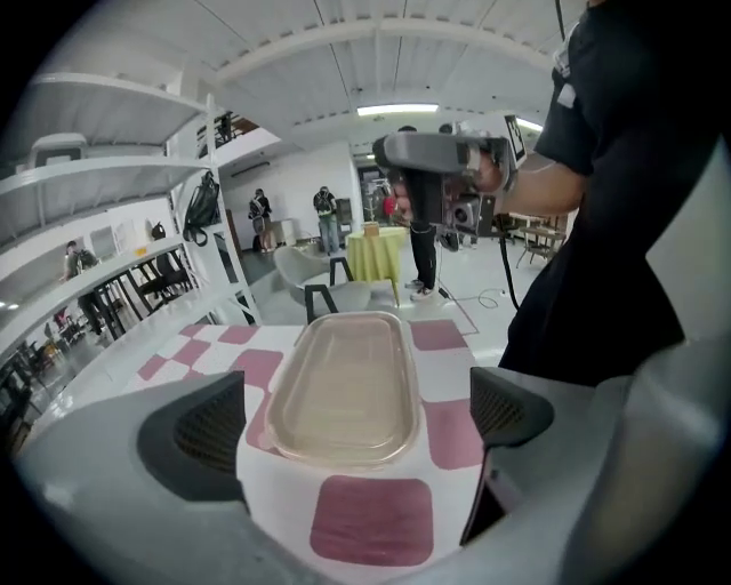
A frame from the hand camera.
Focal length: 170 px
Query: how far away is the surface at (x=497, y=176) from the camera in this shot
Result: 0.13 m
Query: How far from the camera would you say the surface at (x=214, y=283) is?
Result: 1.24 m
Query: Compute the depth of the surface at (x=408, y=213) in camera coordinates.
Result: 0.18 m
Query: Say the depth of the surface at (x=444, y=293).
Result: 1.88 m
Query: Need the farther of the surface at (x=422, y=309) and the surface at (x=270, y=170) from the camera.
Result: The surface at (x=270, y=170)
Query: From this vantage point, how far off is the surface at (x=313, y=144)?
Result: 3.61 m
